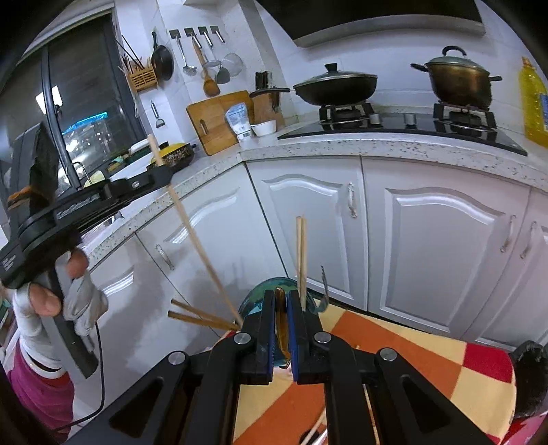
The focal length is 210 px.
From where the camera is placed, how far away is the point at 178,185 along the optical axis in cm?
57.8

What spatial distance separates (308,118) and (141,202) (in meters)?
0.954

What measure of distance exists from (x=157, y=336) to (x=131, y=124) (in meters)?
1.163

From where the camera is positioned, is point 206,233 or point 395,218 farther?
point 206,233

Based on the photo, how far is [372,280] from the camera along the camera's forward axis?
2.287ft

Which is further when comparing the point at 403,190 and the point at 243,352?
the point at 403,190

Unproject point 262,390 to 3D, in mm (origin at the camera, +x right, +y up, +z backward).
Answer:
(-24, -255, -300)

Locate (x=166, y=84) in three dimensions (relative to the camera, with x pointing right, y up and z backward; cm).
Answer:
(-60.3, 87.3, -79.3)

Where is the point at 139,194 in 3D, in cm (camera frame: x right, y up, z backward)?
(-11.6, 4.1, -14.9)

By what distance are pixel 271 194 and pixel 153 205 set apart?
428mm

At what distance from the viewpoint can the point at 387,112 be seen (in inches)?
27.88

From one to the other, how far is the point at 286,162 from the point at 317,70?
0.680 metres

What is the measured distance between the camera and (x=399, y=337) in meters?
0.297

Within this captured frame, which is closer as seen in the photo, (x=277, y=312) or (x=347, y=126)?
(x=277, y=312)

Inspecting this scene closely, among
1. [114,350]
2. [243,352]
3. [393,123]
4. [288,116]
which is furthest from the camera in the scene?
[288,116]

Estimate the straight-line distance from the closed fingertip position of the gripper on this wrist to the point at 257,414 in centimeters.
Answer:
28.3

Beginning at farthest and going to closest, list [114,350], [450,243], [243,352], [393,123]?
[114,350] > [393,123] > [450,243] > [243,352]

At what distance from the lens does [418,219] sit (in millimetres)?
444

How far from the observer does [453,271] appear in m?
0.433

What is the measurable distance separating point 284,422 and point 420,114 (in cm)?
100.9

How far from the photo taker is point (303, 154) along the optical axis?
53.7cm

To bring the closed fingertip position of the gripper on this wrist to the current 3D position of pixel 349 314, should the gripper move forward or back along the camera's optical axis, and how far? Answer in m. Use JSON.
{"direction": "forward", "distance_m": 0.244}

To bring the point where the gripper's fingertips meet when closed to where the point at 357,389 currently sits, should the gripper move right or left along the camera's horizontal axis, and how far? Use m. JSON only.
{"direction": "right", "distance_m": 0.024}

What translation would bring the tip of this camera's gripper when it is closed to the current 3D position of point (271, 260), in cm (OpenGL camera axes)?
(-2.4, -4.8, -86.9)

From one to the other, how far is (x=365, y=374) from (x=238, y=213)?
0.775 m

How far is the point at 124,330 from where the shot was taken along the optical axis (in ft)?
1.772

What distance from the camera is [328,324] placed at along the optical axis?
0.374m
